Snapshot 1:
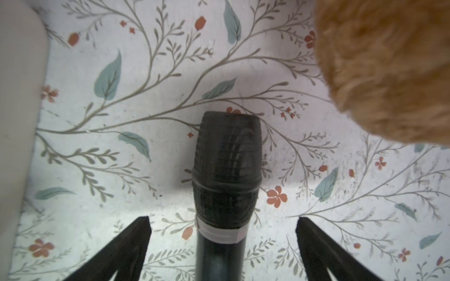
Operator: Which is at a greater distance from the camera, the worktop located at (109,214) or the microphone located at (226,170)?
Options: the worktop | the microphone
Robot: the worktop
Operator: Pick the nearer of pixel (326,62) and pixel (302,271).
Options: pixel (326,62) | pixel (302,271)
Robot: pixel (326,62)
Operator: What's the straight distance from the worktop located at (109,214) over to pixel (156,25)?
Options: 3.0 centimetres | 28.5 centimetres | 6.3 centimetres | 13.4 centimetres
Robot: 13.4 centimetres
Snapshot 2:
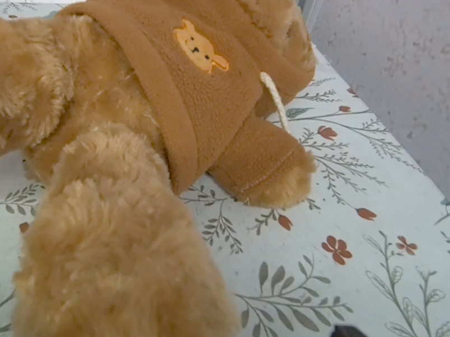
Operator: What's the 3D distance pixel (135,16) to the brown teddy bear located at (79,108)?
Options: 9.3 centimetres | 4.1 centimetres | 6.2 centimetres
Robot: 6.2 centimetres
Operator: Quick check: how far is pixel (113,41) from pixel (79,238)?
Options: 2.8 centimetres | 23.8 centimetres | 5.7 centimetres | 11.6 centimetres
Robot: 11.6 centimetres
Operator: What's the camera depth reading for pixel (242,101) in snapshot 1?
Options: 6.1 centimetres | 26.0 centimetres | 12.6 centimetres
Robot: 12.6 centimetres
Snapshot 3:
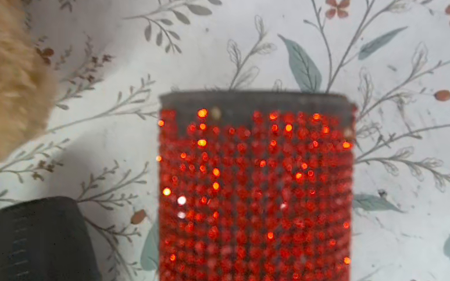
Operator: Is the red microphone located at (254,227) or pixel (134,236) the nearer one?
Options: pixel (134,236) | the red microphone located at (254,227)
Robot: the red microphone located at (254,227)
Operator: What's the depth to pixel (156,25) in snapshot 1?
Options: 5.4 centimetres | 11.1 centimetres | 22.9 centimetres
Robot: 11.1 centimetres
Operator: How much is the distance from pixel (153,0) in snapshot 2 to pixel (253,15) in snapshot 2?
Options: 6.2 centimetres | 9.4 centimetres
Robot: 6.2 centimetres
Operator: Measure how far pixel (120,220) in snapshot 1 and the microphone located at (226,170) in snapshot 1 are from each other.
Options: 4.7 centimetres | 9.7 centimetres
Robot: 9.7 centimetres
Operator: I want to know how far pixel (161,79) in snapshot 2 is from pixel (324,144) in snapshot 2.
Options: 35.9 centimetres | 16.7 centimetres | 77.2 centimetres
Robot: 16.7 centimetres
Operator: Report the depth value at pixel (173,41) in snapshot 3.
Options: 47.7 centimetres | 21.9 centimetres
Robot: 21.9 centimetres
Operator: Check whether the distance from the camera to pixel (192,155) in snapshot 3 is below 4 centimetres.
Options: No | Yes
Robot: No
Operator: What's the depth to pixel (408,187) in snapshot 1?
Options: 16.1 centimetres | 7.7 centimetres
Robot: 16.1 centimetres
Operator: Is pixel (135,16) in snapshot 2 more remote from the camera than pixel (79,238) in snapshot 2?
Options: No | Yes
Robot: Yes
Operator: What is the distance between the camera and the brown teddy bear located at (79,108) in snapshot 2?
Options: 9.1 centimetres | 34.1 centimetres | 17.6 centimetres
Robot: 17.6 centimetres
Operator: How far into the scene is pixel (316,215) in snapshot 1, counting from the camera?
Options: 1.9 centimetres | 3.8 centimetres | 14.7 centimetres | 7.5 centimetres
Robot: 14.7 centimetres
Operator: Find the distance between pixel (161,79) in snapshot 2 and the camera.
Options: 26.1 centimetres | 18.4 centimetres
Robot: 18.4 centimetres
